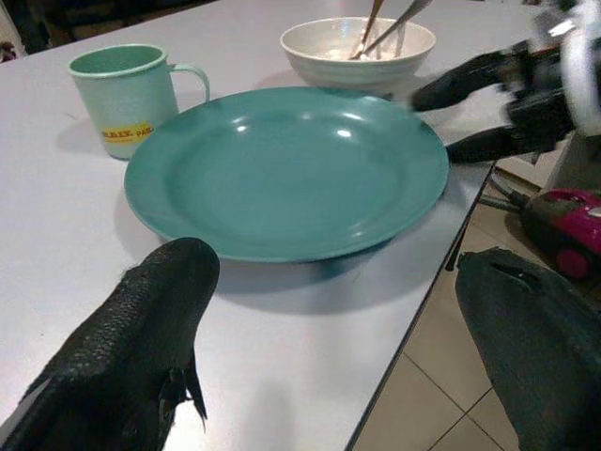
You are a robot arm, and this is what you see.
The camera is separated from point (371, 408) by 18 centimeters.
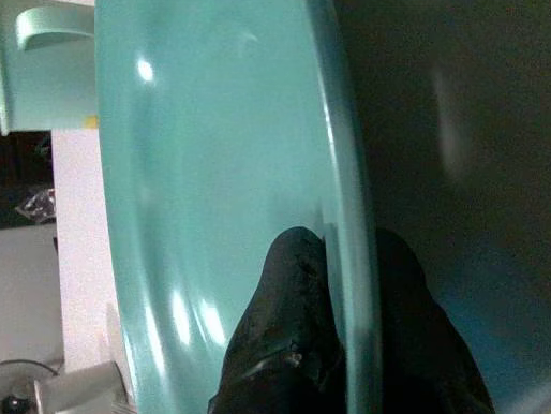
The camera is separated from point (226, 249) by 16 centimeters.
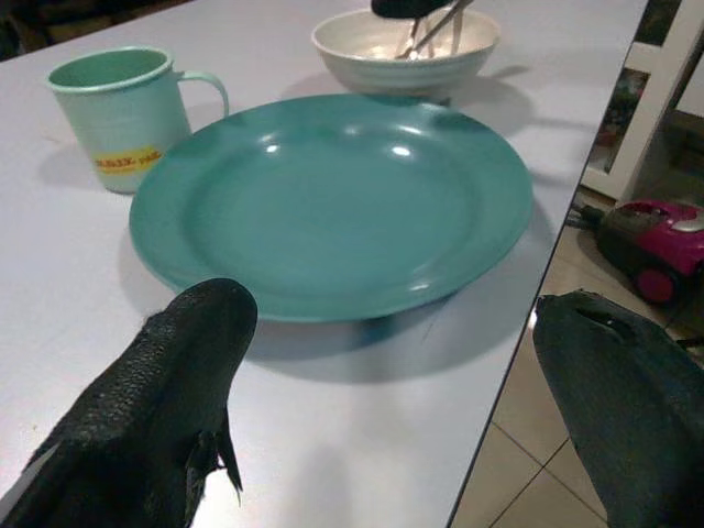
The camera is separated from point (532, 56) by 47 centimeters.
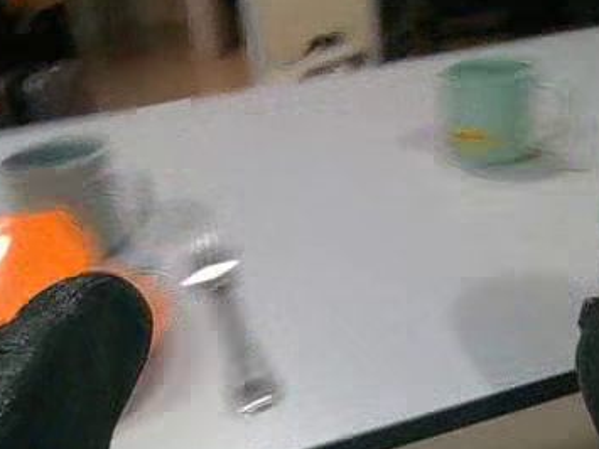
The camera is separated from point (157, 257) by 49 centimeters.
